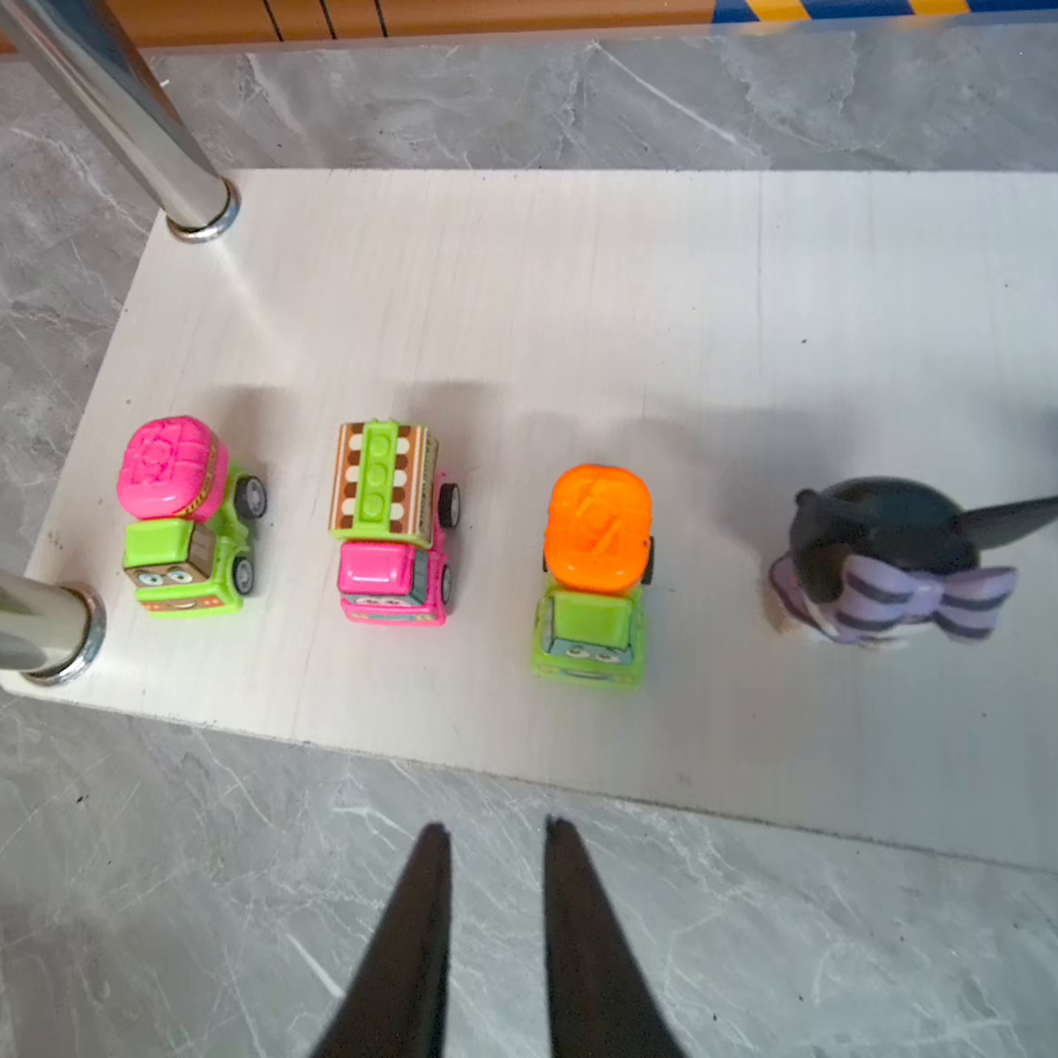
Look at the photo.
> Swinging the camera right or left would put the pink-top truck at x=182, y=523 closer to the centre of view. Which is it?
left
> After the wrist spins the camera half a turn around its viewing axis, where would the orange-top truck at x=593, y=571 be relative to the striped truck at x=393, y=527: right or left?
left
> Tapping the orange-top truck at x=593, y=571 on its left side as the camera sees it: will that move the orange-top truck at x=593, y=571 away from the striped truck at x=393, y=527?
yes
